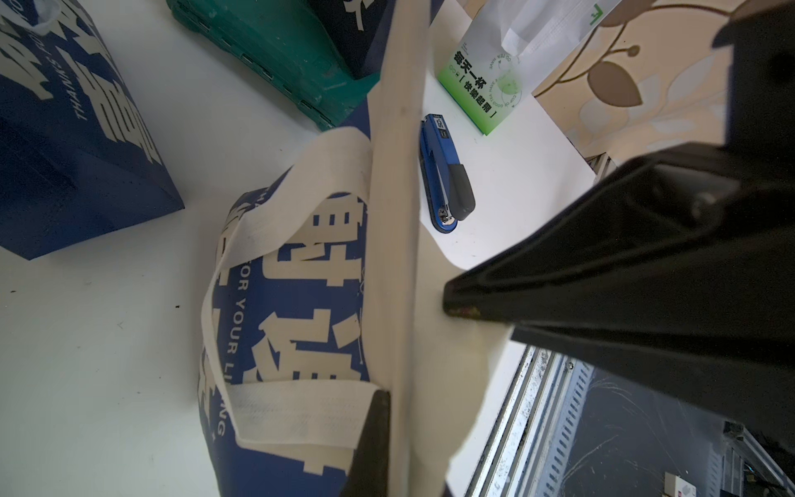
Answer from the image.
Measured against the claw, the blue stapler at pixel (445, 172) lies right.
The arm's lateral step to align the jaws with the green case at pixel (275, 51) is 0.13 metres left.
Per the wrist feed, pointing the jaws at the green case at pixel (275, 51) needs a move up.
